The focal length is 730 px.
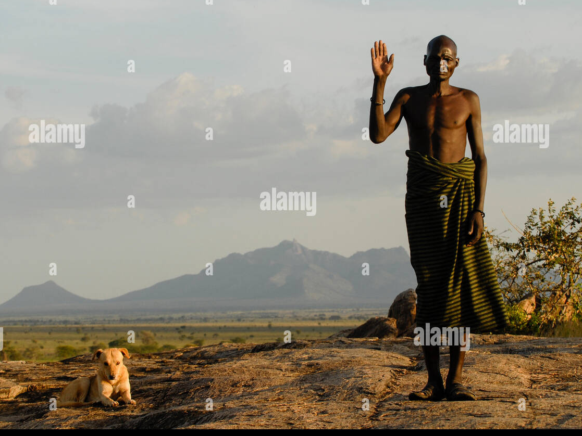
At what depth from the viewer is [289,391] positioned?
7.30 meters

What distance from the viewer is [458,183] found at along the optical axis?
6.47 m

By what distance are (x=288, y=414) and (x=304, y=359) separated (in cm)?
371

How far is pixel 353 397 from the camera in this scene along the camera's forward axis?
6.79 meters

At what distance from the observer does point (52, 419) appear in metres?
7.10

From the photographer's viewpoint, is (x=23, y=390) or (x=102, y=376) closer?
(x=102, y=376)

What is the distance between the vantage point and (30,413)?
8.35 meters

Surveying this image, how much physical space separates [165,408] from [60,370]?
555cm

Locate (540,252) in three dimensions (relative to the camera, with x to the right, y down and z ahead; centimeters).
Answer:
(547, 75, 1590)

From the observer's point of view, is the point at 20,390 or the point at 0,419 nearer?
the point at 0,419

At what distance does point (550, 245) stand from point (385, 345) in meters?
5.84

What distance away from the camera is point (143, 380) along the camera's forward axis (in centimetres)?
1031

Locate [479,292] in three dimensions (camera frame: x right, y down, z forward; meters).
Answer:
(1.70, 0.68, 6.55)

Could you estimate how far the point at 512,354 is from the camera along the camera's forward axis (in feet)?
32.2

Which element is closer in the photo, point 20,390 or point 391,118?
point 391,118

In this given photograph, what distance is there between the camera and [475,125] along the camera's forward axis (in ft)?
21.9

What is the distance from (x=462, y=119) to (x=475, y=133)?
21 cm

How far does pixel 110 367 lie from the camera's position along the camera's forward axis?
8114mm

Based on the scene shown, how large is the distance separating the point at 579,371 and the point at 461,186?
3066 mm

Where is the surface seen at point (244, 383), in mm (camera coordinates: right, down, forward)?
(-529, 1888, 8250)

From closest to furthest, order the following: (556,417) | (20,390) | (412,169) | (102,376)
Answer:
(556,417) → (412,169) → (102,376) → (20,390)

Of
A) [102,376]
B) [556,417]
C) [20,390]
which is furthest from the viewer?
[20,390]

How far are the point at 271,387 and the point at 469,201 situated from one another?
3001mm
